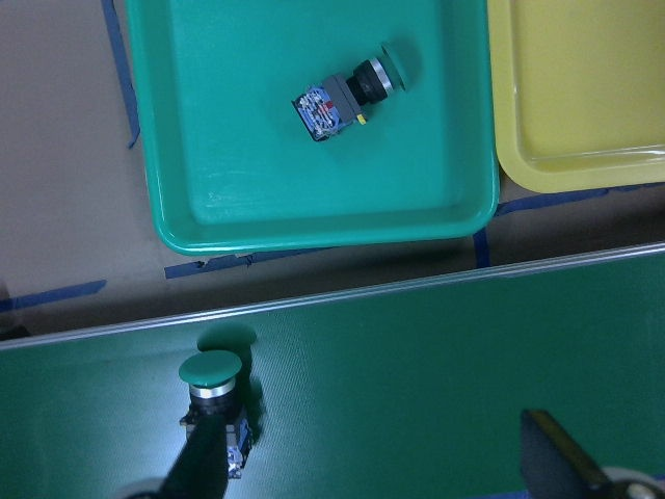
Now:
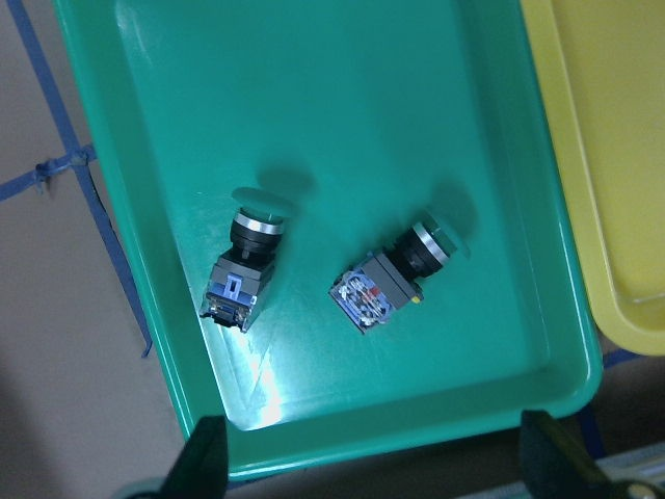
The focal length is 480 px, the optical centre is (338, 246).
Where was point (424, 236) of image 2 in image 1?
[376, 65]
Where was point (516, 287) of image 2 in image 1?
[445, 133]
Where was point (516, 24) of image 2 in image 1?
out of view
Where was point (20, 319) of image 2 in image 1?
[24, 98]
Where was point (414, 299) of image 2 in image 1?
[359, 118]
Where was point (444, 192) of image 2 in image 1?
[399, 44]
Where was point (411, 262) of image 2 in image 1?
[363, 87]
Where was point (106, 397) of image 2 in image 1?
[88, 179]
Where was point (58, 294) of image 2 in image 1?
[62, 81]
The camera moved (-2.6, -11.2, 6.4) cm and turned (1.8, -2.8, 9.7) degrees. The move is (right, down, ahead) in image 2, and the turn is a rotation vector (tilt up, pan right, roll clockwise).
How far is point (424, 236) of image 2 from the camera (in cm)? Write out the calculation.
Match in image 1: (376, 65)
Lens distortion: small
Corrected for the turn = (376, 65) rotated by (-1.8, 2.8, -9.7) degrees = (369, 76)
Parallax in y = 76 - 236 = -160 px
Pixels from centre = 76 - 246 = -170 px
Depth = (focal length * move down - pixels from centre * move ahead) / parallax = (480 * (-11.2) - (-170) * 6.4) / (-160) = (-5376 - (-1088)) / (-160) = -4288 / (-160) = 26.8 cm
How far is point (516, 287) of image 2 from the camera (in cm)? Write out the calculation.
Match in image 1: (445, 133)
Lens distortion: small
Corrected for the turn = (445, 133) rotated by (-1.8, 2.8, -9.7) degrees = (449, 129)
Parallax in y = 129 - 287 = -158 px
Pixels from centre = 129 - 246 = -117 px
Depth = (focal length * move down - pixels from centre * move ahead) / parallax = (480 * (-11.2) - (-117) * 6.4) / (-158) = (-5376 - (-748.8)) / (-158) = -4627.2 / (-158) = 29.3 cm
